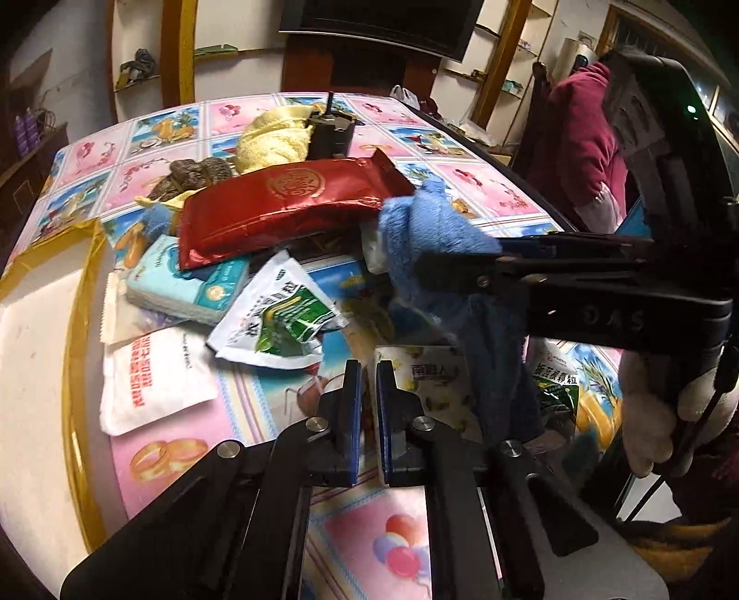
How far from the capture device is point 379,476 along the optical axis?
12.7cm

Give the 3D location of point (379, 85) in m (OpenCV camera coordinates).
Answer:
(0.086, -1.361, 1.408)

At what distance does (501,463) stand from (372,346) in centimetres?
12.0

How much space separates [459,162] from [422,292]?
354 mm

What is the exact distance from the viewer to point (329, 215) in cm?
17.6

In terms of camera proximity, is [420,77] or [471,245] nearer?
[471,245]

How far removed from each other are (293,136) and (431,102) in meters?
1.881

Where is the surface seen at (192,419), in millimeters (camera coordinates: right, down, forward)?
(-94, 63, 124)

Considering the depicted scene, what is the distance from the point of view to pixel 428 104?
156.2cm

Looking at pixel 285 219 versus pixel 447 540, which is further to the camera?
pixel 285 219

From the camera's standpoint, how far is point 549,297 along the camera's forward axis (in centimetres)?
6.7

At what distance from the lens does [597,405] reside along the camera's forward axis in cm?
16.8

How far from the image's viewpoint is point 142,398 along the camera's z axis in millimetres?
105

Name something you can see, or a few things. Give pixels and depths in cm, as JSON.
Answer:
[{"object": "white packet", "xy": [434, 392], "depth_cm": 14.7}, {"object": "green-white pouch", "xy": [277, 318], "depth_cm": 14.7}, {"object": "red jacket", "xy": [582, 139], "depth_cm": 44.2}, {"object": "blue towel", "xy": [430, 225], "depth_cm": 13.6}]

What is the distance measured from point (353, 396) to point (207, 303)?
103mm

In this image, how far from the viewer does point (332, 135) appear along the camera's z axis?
0.259 metres

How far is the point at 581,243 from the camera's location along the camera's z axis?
12.0cm

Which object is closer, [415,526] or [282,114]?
[415,526]
